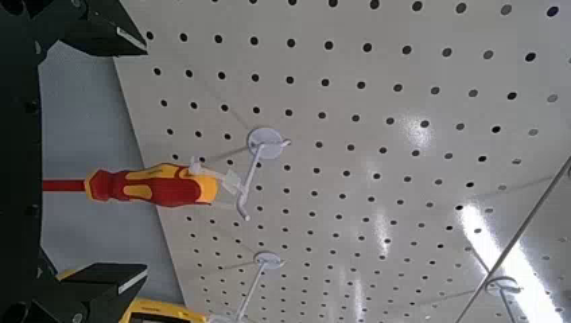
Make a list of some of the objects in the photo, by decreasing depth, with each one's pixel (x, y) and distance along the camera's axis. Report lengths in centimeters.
- white pegboard hook: [265, 260]; 36.9 cm
- white pegboard hook: [501, 285]; 34.3 cm
- white pegboard hook: [263, 143]; 27.2 cm
- thin metal rod: [555, 181]; 26.0 cm
- white perforated pegboard: [423, 135]; 25.1 cm
- thin metal rod: [244, 189]; 21.3 cm

